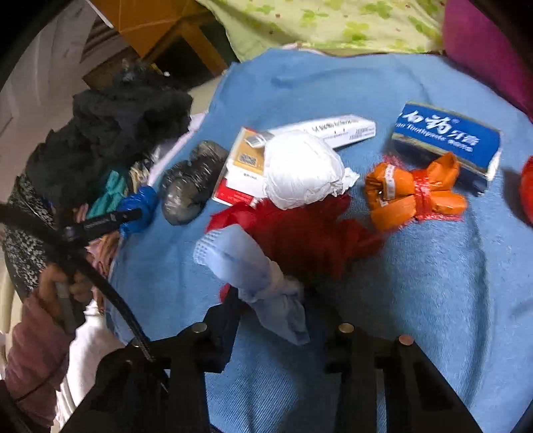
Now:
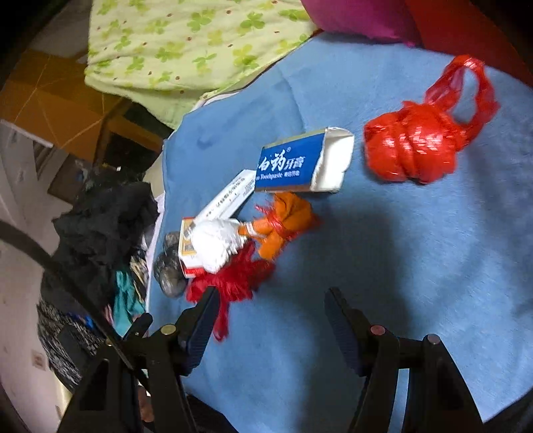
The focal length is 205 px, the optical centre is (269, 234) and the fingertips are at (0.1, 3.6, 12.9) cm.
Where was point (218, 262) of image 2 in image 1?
[308, 196]
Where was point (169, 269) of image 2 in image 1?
[188, 183]
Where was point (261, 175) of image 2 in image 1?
[409, 124]
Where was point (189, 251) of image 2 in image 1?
[244, 165]
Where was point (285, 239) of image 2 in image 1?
[415, 216]
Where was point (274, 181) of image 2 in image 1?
[430, 140]
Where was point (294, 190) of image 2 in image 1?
[462, 164]
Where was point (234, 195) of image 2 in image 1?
[341, 130]
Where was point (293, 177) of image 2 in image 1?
[462, 150]
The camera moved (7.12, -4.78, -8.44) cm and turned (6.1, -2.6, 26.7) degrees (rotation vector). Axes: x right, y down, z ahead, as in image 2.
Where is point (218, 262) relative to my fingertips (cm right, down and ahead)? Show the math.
In image 1: (308, 196)
Lens distortion: small
Corrected for the turn = (308, 196) rotated by (-6.1, 2.6, -26.7) degrees = (300, 202)
Parallax in x = 300 - 218 = 82 px
Pixels from centre = 300 - 269 = 31 px
Depth = (focal length × move right - pixels from centre × move ahead) / parallax = (205 × 7.12 - 31 × (-8.44)) / 82 = (1459.6 - (-261.64)) / 82 = 1721.24 / 82 = 21.0 cm
Right of the camera ≈ -5.4 cm
Down from the camera ≈ 3.0 cm
Offset = (right, down, depth) - fingertips = (-5.4, 3.0, 21.0) - (0.1, 3.6, 12.9) = (-5.5, -0.6, 8.1) cm
Would closing now pinch that exact spot? no
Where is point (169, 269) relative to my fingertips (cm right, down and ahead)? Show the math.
In image 1: (188, 183)
Lens distortion: too large to triangulate
Depth ≈ 31.2 cm
Right of the camera ≈ -16.8 cm
Down from the camera ≈ 5.9 cm
Offset = (right, down, depth) - fingertips = (-16.8, 5.9, 31.2) - (0.1, 3.6, 12.9) = (-16.9, 2.3, 18.3) cm
Would closing now pinch that exact spot? no
